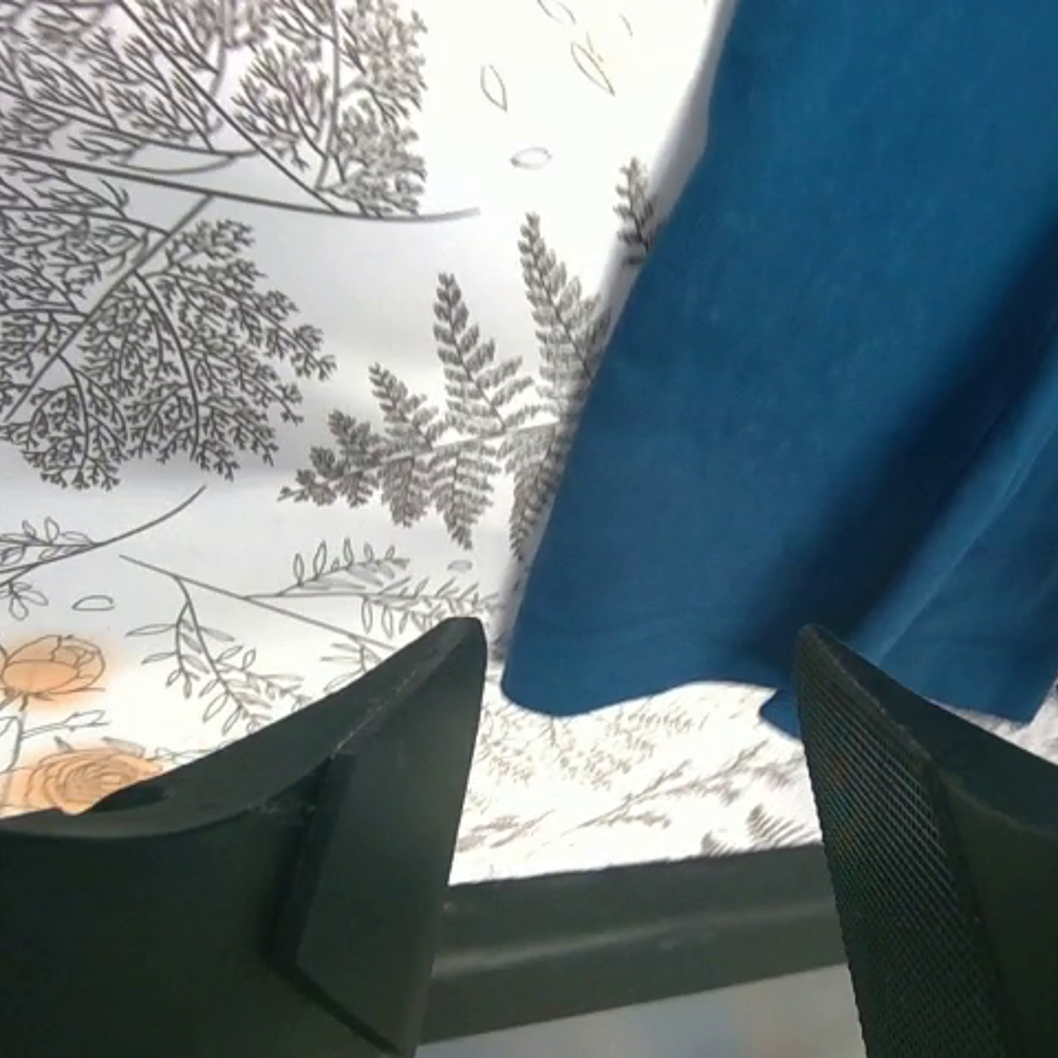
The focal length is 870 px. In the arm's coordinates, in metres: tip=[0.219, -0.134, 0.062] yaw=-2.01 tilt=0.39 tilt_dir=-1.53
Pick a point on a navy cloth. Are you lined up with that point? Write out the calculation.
Navy cloth: at (1001, 276)
Going straight down, the gripper lands at: (561, 496)
Offset right in the picture ≈ 0.096 m
Offset up in the picture ≈ 0.035 m
Picture right, in the arm's axes = (cos(yaw), sin(yaw)) = (cos(-2.01), sin(-2.01)) = (-0.425, -0.905)
Picture up, in the arm's axes = (-sin(yaw), cos(yaw)) = (0.905, -0.425)
Move = offset right × picture right + offset up × picture up = 0.096 × (-0.425, -0.905) + 0.035 × (0.905, -0.425) = (-0.009, -0.102) m
New position = tip + move = (0.219, -0.134) + (-0.009, -0.102) = (0.210, -0.236) m
Distance to move = √((-0.009)² + (-0.102)²) = 0.102 m
Lined up (within 0.02 m)? 0.102 ≥ 0.02, so no
